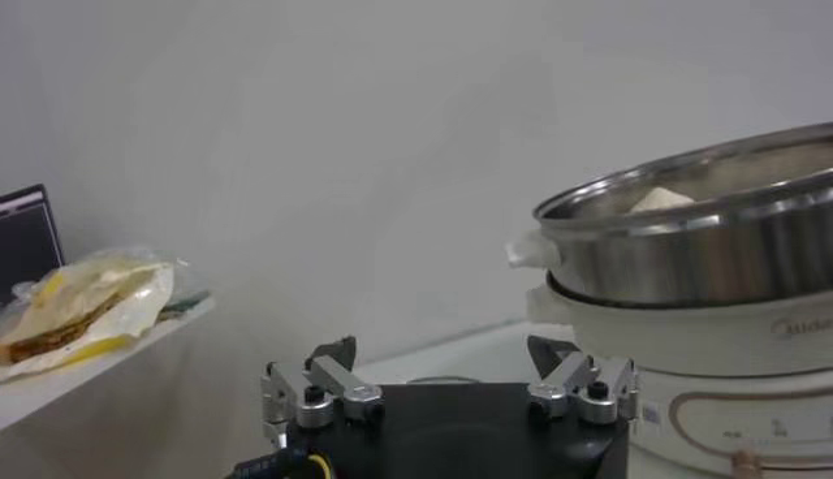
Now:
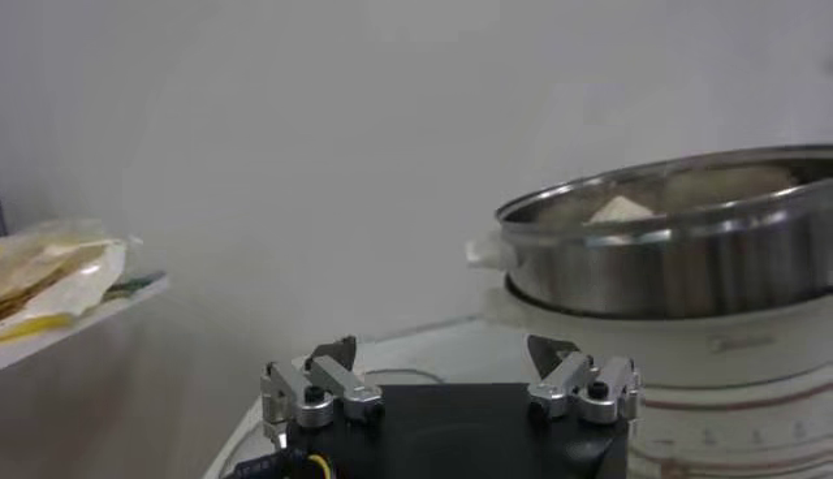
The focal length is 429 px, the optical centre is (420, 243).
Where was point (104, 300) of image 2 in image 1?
[158, 321]
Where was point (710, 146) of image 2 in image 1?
[748, 128]
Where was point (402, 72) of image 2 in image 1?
[426, 80]
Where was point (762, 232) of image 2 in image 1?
[819, 210]
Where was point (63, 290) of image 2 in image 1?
[120, 314]
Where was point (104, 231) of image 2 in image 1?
[153, 256]
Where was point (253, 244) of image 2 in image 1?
[291, 259]
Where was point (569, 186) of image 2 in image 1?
[606, 181]
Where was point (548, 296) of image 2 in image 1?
[593, 290]
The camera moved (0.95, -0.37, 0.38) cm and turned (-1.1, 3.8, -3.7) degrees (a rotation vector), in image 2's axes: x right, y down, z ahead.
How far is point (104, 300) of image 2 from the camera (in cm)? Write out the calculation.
Match in image 1: (158, 321)
Lens distortion: small
Corrected for the turn = (158, 321) rotated by (1.1, -3.8, 3.7) degrees = (114, 297)
Disparity in x = 114 − 104 = 10 px
Pixels from centre = 114 − 420 = -306 px
Depth = (focal length × move right − pixels from centre × move ahead) / disparity = (429 × 0.95 − (-306) × 0.38) / 10 = (407.55 − (-116.28)) / 10 = 523.83 / 10 = 52.4 cm
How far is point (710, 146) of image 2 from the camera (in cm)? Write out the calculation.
Match in image 1: (748, 128)
Lens distortion: small
Corrected for the turn = (748, 128) rotated by (1.1, -3.8, 3.7) degrees = (713, 144)
Disparity in x = 713 − 710 = 3 px, too small to triangulate
Depth by eye ≈ 69.4 cm
